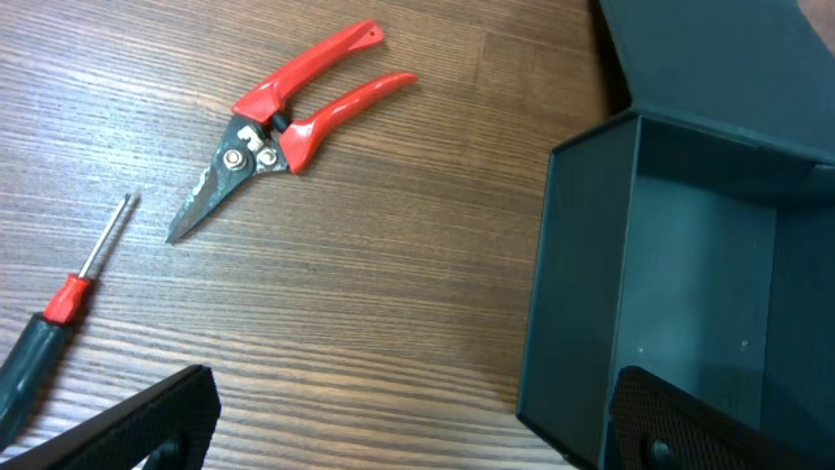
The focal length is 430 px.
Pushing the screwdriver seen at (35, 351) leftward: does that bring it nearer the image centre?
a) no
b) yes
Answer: a) no
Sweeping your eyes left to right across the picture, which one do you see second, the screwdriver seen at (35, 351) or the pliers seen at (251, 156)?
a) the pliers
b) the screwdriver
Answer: a) the pliers
